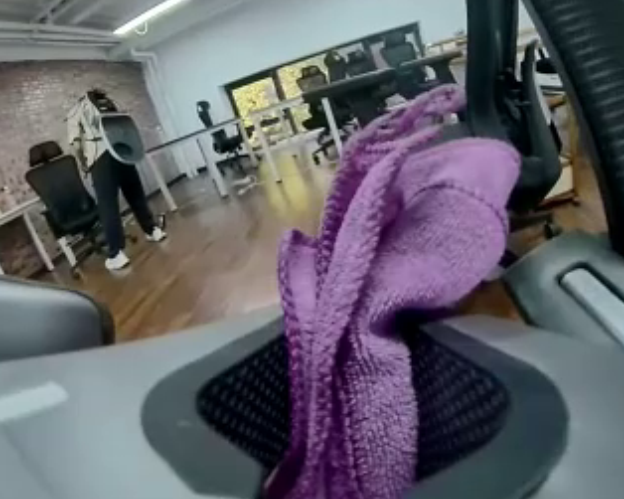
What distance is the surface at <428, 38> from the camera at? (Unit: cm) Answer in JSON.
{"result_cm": 356.7}
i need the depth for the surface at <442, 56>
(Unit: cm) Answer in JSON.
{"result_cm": 80.8}
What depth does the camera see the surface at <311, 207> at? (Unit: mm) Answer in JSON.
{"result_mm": 2080}
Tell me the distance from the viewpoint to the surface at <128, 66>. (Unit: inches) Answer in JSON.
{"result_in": 160.1}
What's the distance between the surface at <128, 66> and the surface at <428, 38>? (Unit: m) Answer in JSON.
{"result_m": 4.996}
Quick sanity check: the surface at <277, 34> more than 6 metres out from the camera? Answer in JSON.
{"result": false}
